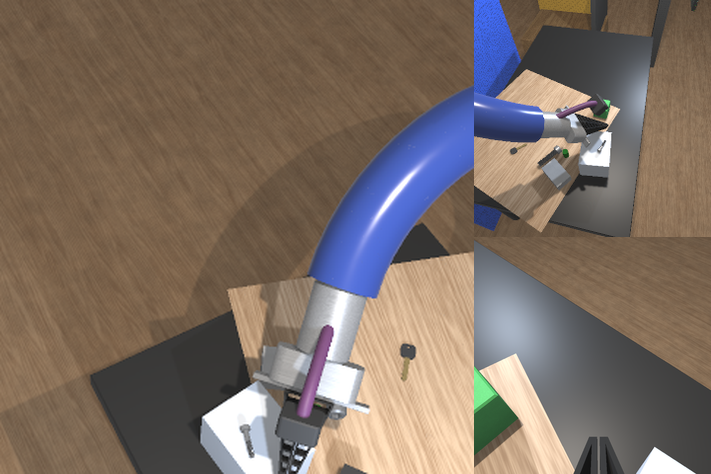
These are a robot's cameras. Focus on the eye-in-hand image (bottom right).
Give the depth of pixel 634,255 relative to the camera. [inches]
Looking through the camera, pixel 634,255 is about 67.8 in away.
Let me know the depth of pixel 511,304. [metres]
Pixel 511,304 appears at a camera distance of 0.260 m.
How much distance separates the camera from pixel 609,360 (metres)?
The estimated depth of pixel 609,360 from the camera is 0.215 m.
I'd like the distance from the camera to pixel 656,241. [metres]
Relative to the camera, pixel 656,241 sits at a depth of 1.805 m.
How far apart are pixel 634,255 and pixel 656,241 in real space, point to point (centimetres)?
Pixel 634,255 and pixel 656,241 sit about 24.1 cm from each other.
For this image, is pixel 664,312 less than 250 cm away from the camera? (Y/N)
Y
